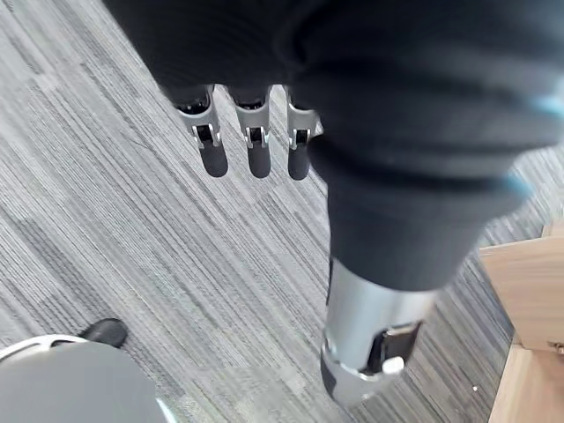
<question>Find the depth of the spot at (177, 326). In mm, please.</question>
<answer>534 millimetres</answer>
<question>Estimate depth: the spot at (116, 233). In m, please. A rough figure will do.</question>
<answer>0.53 metres</answer>
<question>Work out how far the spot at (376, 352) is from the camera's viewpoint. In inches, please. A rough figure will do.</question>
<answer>3 inches</answer>
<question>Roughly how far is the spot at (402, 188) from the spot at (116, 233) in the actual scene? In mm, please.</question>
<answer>602 millimetres</answer>
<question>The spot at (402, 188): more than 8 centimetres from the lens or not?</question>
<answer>no</answer>
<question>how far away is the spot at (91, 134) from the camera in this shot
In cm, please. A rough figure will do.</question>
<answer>55 centimetres</answer>
